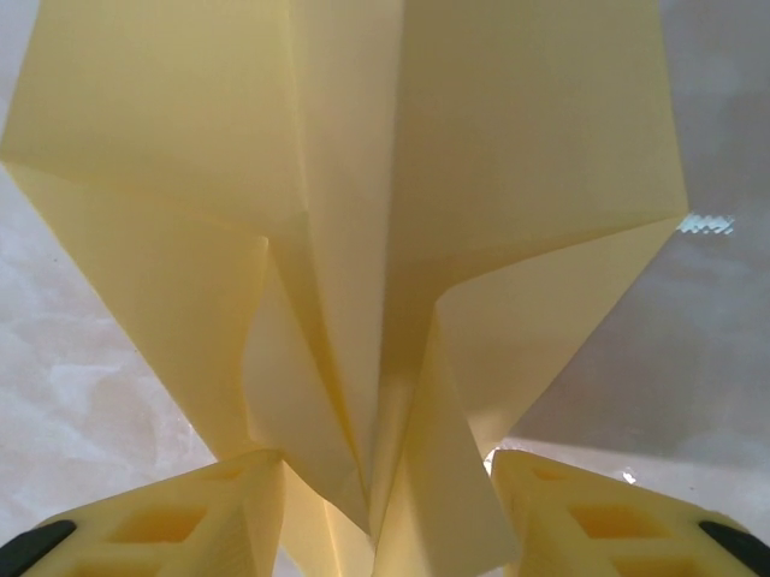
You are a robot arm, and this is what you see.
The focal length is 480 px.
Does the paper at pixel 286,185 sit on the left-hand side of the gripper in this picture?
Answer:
Yes.
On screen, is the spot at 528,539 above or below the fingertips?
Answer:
Below.
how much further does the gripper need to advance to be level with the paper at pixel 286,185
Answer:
31 mm.
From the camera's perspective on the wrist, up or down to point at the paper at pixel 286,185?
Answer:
Up.
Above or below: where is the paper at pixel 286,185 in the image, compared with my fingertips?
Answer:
Above.
